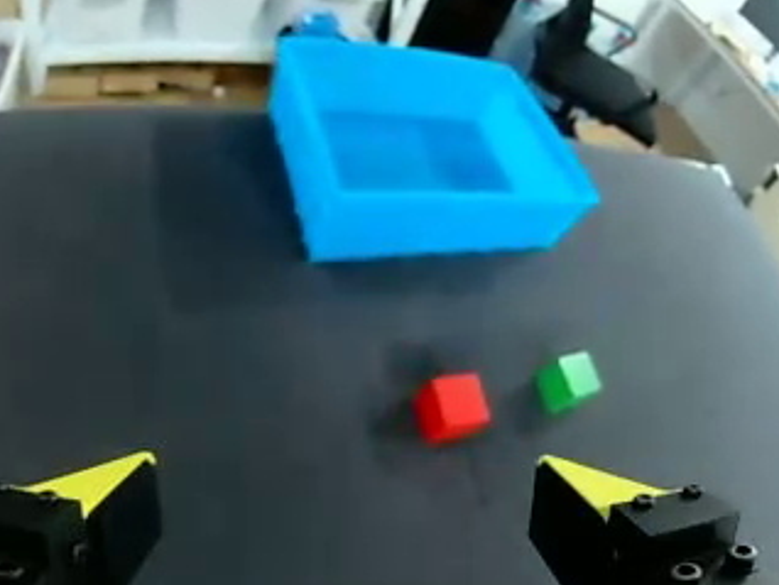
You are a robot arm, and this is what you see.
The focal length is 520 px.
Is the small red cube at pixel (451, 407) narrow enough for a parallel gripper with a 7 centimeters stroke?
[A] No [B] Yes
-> [B]
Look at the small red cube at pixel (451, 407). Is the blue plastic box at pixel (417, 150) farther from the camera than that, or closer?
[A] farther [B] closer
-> [A]
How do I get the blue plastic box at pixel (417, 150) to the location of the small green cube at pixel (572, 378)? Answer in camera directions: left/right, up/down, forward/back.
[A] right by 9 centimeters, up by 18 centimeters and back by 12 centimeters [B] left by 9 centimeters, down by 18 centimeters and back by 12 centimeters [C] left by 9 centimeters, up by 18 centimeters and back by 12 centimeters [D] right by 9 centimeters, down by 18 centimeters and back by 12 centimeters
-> [D]
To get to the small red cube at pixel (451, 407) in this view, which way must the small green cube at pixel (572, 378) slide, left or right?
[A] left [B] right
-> [A]
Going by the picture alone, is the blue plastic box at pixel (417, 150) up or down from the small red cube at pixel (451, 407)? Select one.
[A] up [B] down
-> [A]
